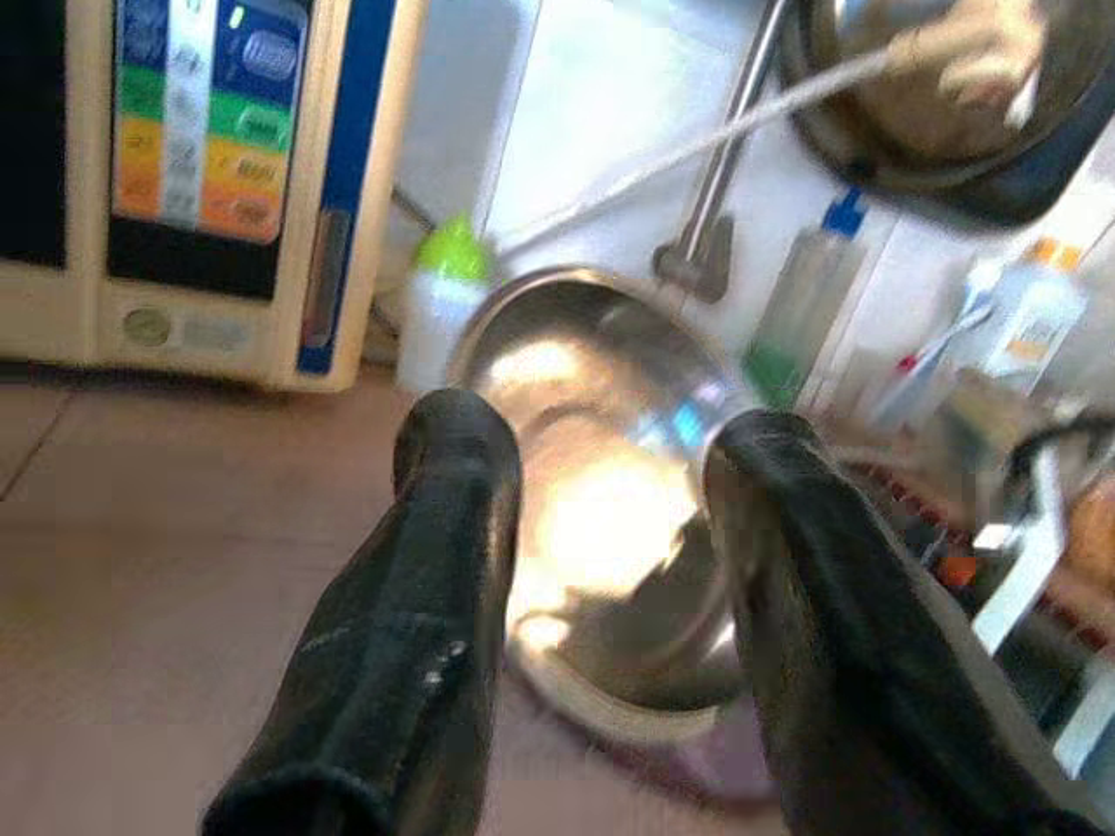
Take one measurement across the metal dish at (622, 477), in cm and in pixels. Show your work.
Actual span ≈ 17.5 cm
Endpoints: (576, 269), (680, 738)
Span in the image = √((680 - 576)² + (738 - 269)²) = 480 px
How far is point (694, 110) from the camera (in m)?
0.54
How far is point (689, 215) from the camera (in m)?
0.57
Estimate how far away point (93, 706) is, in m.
0.20
